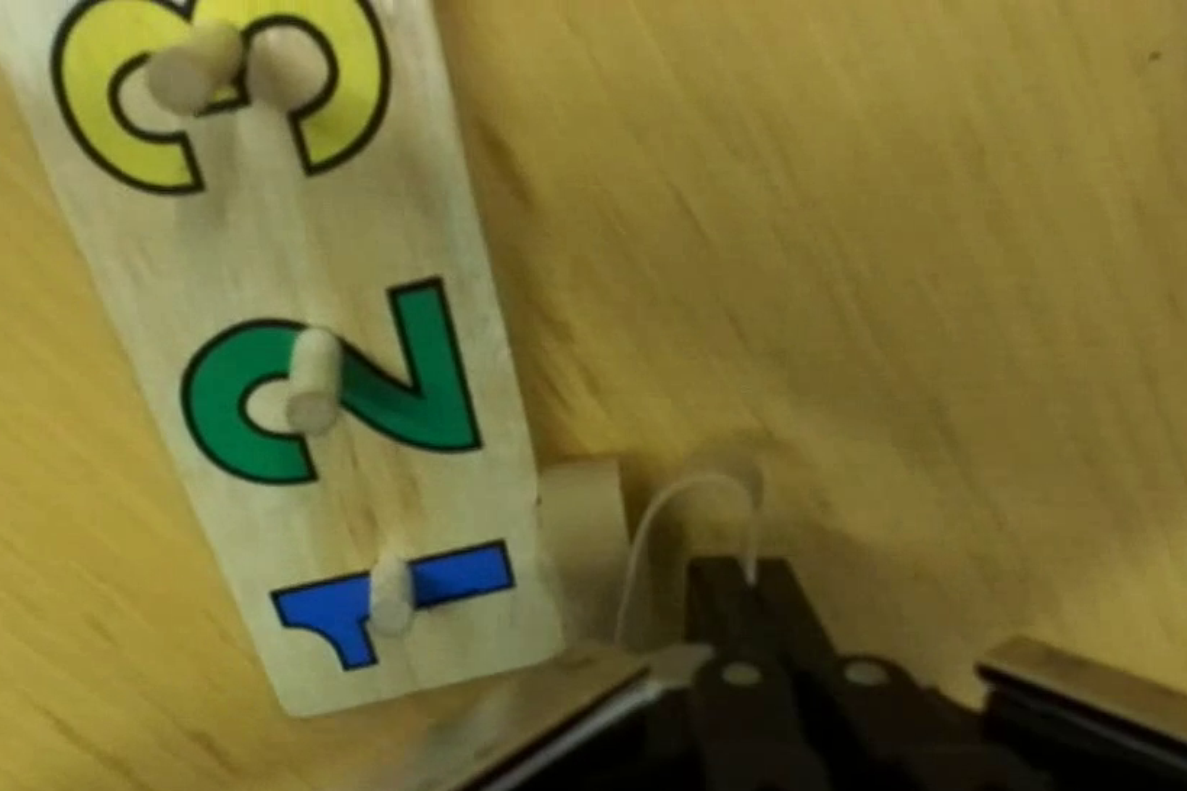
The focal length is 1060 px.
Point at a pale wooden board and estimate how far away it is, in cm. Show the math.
Pixel: (267, 219)
Endpoints: (134, 360), (490, 277)
Span in pixels = √((490 − 134)² + (360 − 277)²) = 366 px
True span ≈ 5.2 cm
Depth = focal length × true span ÷ span in pixels = 1060 × 5.2 ÷ 366 = 15.1 cm
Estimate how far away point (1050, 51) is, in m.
0.155
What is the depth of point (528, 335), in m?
0.168
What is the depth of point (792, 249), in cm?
16.6
